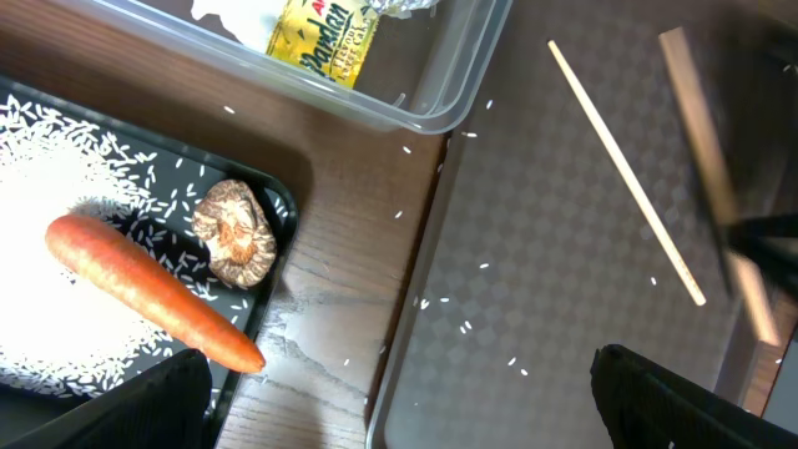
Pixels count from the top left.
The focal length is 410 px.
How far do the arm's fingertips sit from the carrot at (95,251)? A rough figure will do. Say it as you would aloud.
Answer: nineteen centimetres
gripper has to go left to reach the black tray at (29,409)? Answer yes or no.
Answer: yes
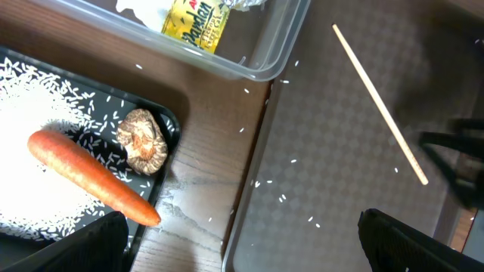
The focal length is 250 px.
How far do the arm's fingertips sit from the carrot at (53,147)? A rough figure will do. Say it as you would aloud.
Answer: twenty centimetres
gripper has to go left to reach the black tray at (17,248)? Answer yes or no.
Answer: yes
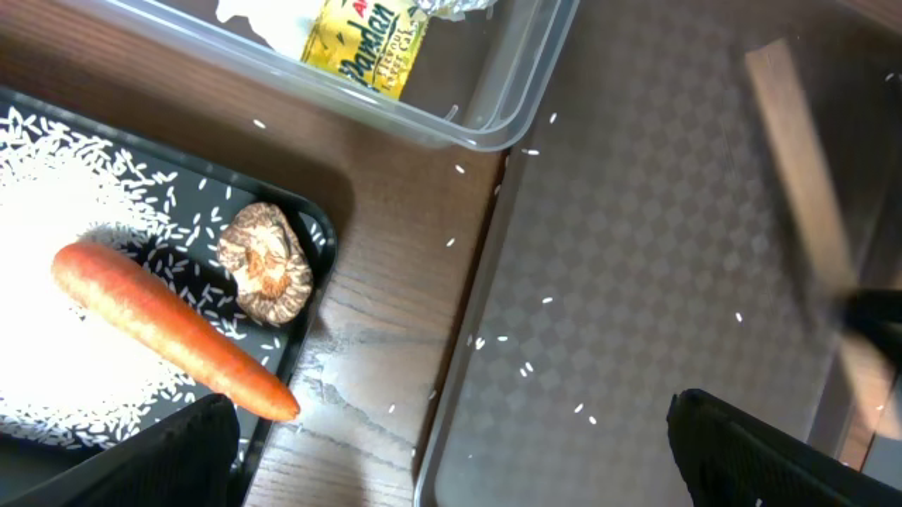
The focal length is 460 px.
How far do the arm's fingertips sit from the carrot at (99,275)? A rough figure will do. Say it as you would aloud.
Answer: twenty centimetres
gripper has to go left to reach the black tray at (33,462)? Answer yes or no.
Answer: yes
